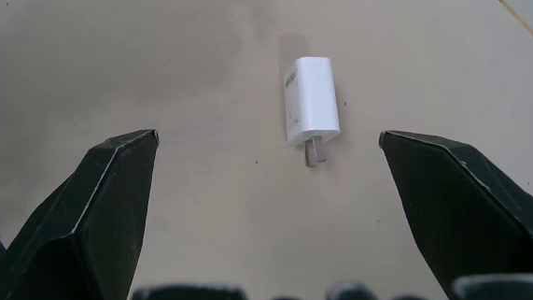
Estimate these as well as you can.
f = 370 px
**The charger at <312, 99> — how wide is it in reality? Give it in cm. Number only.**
3.3

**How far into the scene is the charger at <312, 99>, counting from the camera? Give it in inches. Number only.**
8.5

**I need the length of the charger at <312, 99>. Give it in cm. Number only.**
6.6

